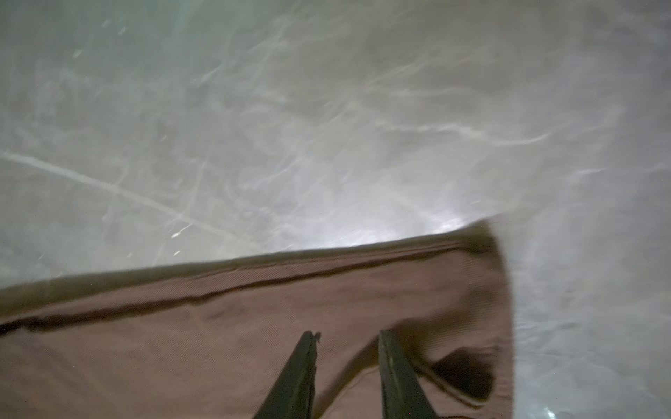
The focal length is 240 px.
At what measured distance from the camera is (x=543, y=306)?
159 millimetres

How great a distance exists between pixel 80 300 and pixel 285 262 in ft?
0.692

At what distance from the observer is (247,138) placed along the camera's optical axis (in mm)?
139

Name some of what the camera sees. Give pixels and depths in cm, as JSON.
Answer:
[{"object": "pants", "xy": [217, 327], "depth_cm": 20.8}]

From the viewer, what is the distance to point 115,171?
16.2cm

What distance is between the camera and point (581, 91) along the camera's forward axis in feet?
0.362

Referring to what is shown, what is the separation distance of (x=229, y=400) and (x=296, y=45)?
0.321 m

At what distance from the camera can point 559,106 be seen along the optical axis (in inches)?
4.48

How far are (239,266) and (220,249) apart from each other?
1.9 cm

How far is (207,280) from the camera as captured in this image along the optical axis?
7.43 inches

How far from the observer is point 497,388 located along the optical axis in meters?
0.195

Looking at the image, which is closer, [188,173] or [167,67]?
[167,67]

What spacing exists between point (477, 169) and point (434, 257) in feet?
0.187

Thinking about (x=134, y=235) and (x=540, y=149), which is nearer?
(x=540, y=149)

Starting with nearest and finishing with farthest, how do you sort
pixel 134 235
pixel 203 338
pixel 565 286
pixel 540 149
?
pixel 540 149 → pixel 565 286 → pixel 134 235 → pixel 203 338

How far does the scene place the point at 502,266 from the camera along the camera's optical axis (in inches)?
5.96

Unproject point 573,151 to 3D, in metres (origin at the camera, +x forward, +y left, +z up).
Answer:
(0.121, -0.121, 0.029)

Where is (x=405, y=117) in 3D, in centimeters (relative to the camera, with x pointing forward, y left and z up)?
(12.5, -3.6, 4.6)
